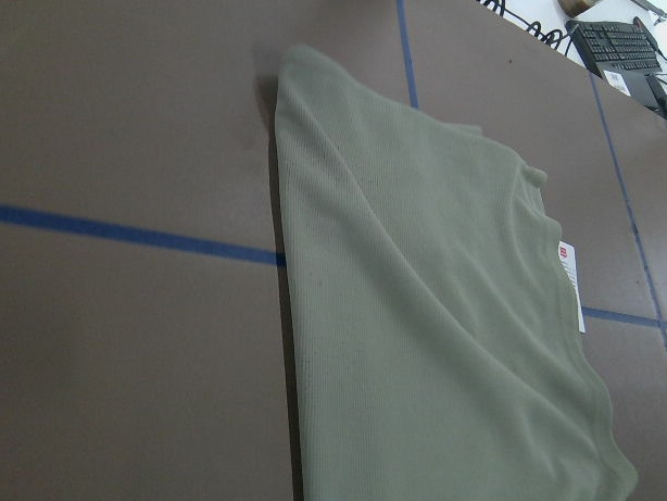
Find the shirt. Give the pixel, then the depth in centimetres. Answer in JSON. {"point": [440, 318], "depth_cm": 39}
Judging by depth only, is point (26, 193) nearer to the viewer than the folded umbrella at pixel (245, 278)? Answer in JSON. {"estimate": null}
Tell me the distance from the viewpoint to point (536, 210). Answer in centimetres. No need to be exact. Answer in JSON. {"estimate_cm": 54}
